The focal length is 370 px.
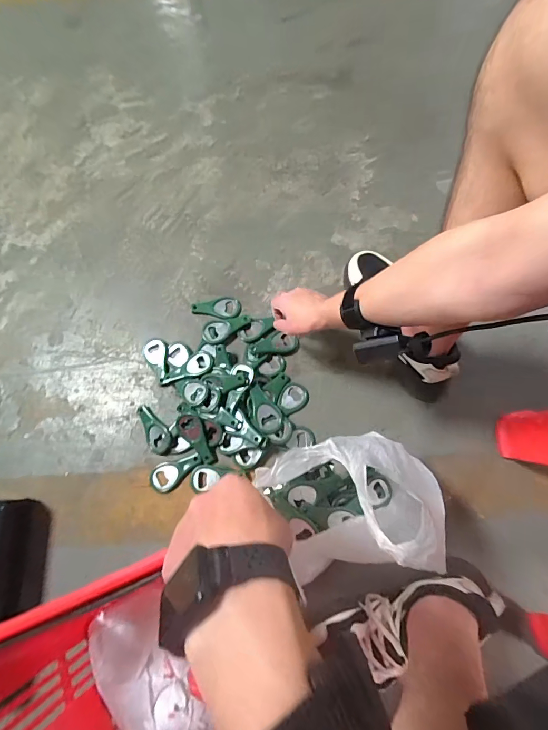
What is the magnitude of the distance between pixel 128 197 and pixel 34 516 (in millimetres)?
654

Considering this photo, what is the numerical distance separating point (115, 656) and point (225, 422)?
1.127 ft

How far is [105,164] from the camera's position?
84.2 cm

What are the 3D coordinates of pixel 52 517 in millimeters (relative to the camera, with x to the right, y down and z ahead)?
(-367, 253, 611)

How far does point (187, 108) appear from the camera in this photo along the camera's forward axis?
2.927ft

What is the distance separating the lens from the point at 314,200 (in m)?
0.791

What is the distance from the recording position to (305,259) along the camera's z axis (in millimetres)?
745

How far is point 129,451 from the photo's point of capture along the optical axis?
2.114 feet

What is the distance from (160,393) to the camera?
672mm

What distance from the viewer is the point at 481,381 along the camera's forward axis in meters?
0.686

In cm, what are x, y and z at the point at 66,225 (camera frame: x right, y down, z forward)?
(-44.6, -30.0, 79.0)

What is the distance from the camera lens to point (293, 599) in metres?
0.176

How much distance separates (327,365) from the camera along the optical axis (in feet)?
2.219

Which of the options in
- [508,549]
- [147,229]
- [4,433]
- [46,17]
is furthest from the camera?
[46,17]

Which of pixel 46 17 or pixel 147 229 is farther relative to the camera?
pixel 46 17

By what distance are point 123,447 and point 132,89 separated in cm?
86.2

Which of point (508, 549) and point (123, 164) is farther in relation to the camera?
point (123, 164)

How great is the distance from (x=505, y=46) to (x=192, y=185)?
69.6 cm

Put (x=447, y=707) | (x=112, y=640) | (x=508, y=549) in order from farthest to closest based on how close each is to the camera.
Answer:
(x=508, y=549)
(x=112, y=640)
(x=447, y=707)

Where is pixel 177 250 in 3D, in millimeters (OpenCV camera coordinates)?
(-200, -239, 767)

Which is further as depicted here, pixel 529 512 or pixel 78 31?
pixel 78 31

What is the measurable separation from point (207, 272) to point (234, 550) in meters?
0.632

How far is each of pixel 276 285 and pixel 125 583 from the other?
0.549 m
